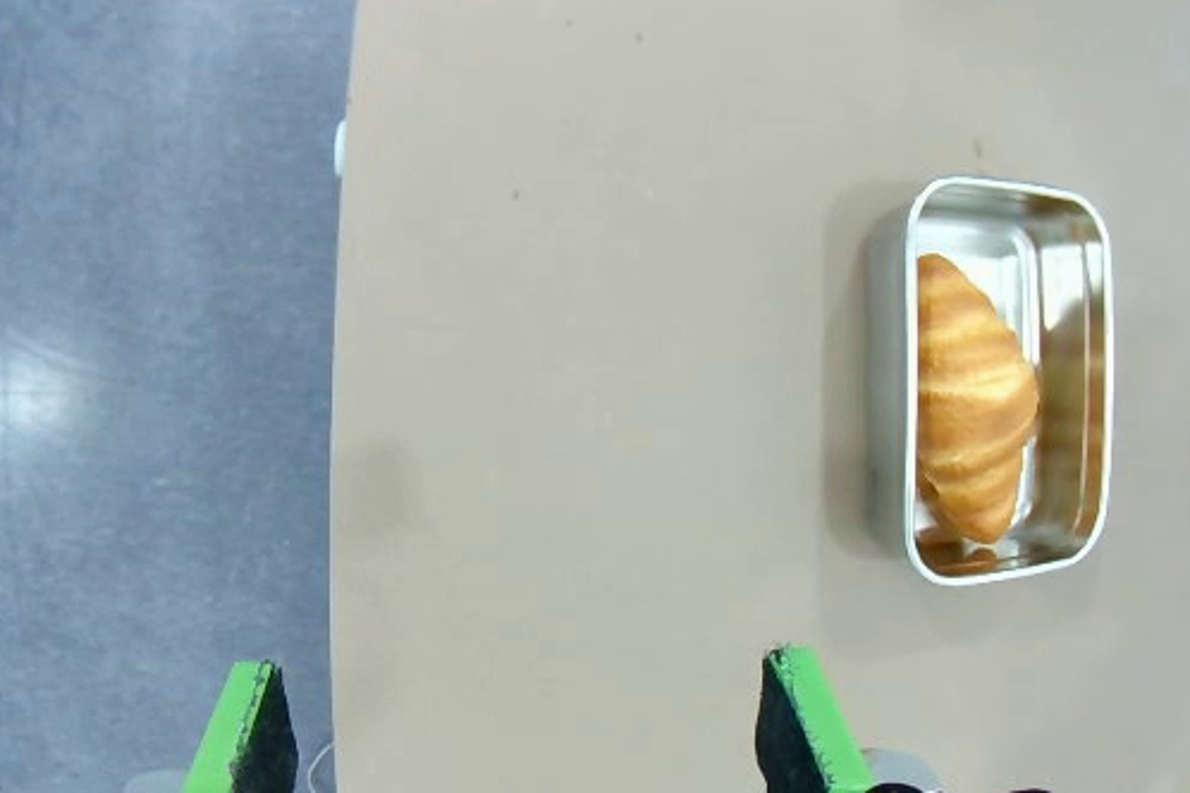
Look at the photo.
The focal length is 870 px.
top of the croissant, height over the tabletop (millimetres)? About 51 millimeters.
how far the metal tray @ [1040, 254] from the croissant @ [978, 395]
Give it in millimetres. About 110 millimeters.
